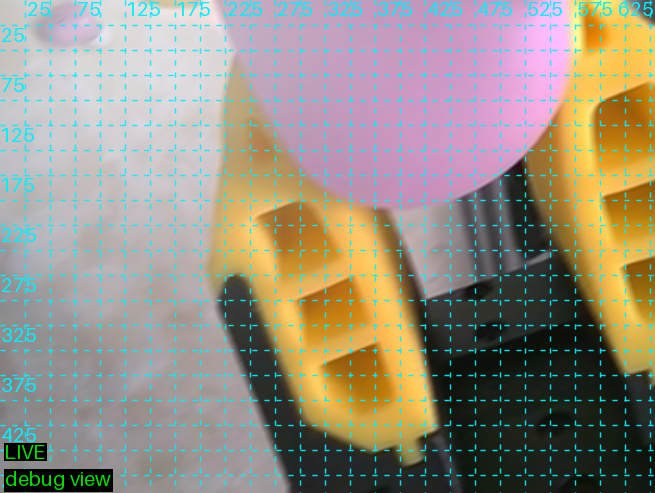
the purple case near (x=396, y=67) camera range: 4 inches
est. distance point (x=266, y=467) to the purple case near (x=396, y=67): 21 inches
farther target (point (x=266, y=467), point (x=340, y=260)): point (x=266, y=467)
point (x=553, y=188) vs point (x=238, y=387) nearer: point (x=553, y=188)
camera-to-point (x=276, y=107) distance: 4 inches
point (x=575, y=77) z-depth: 4 inches
